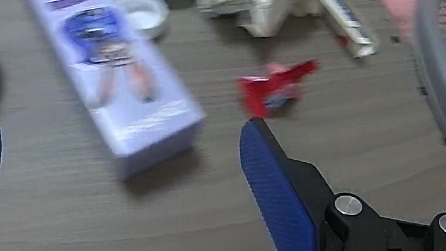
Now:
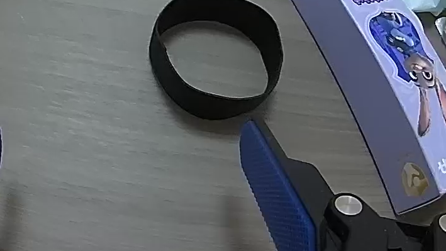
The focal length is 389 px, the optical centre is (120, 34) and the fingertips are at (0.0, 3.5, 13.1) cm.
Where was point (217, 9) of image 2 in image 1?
out of view
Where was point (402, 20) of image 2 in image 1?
[105, 12]
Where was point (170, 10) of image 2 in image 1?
out of view
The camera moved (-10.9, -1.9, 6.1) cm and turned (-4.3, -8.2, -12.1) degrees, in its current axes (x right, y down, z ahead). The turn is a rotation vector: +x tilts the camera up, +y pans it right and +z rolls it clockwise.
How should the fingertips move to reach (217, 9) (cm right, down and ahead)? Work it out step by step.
In image 1: out of view, so can't triangulate
Depth: about 17.8 cm
Right of the camera: about 4.6 cm
Down from the camera: about -1.2 cm
From the fingertips = (right, down, depth) - fingertips = (4.6, -1.2, 17.8) - (0.0, 3.5, 13.1) = (4.6, -4.7, 4.7) cm
Between the fingers? no
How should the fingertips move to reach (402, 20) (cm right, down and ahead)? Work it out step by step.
In image 1: (105, 12)
Lens distortion: too large to triangulate
Depth: about 14.8 cm
Right of the camera: about 13.4 cm
Down from the camera: about -0.6 cm
From the fingertips = (right, down, depth) - fingertips = (13.4, -0.6, 14.8) - (0.0, 3.5, 13.1) = (13.4, -4.1, 1.7) cm
Between the fingers? no
